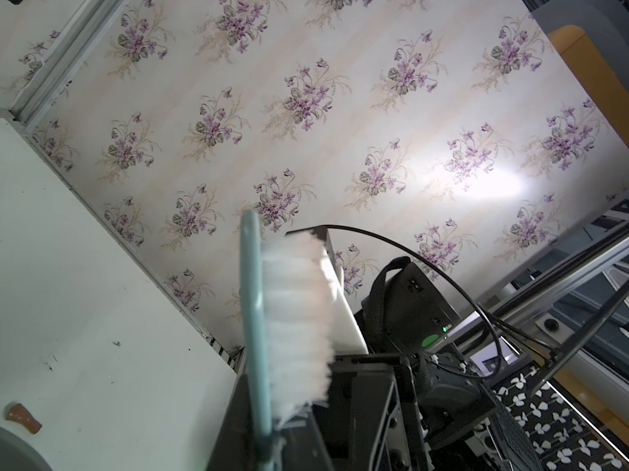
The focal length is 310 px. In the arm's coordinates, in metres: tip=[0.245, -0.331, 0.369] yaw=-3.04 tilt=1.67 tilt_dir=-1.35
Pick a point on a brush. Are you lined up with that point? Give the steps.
Brush: pixel (254, 370)
Spot straight below the gripper: below the picture
Error right in the picture ≈ -0.018 m
Error up in the picture ≈ -0.014 m (measured parallel to the ground, though from here the point appears above the landing spot)
Picture right, in the arm's axes = (cos(yaw), sin(yaw)) = (cos(-3.04), sin(-3.04)) = (-0.995, -0.101)
Picture up, in the arm's axes = (-sin(yaw), cos(yaw)) = (0.101, -0.995)
Move = error right × picture right + error up × picture up = -0.018 × (-0.995, -0.101) + (-0.014) × (0.101, -0.995) = (0.016, 0.016) m
Goal = tip + move = (0.245, -0.331) + (0.016, 0.016) = (0.261, -0.315) m
Length of the move = √(0.016² + 0.016²) = 0.023 m
Lined up (within 0.02 m)? 0.023 ≥ 0.02, so no
